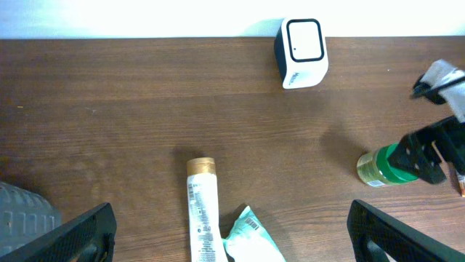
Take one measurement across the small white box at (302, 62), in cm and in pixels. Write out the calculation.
Physical size ~ 13.7 cm
Edges: (295, 18), (306, 86)
Size in the image = sqrt((306 - 295)**2 + (86 - 18)**2) = 69 px
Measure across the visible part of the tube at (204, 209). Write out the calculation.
Physical size ~ 4.6 cm
Edges: (189, 211), (218, 209)
Size in the image = sqrt((218 - 189)**2 + (211 - 209)**2) = 29 px
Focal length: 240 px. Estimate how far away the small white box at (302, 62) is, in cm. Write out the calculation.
Distance = focal length * physical size / size in the image = 240 * 13.7 / 69 = 47.7 cm
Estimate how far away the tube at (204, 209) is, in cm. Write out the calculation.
Distance = focal length * physical size / size in the image = 240 * 4.6 / 29 = 38.1 cm
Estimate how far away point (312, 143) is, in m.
0.472
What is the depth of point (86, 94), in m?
0.447
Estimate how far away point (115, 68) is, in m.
0.474
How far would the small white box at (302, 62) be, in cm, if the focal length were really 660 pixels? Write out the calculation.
Distance = focal length * physical size / size in the image = 660 * 13.7 / 69 = 131.0 cm
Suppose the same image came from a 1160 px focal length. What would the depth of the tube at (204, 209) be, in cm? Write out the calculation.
Distance = focal length * physical size / size in the image = 1160 * 4.6 / 29 = 184.0 cm
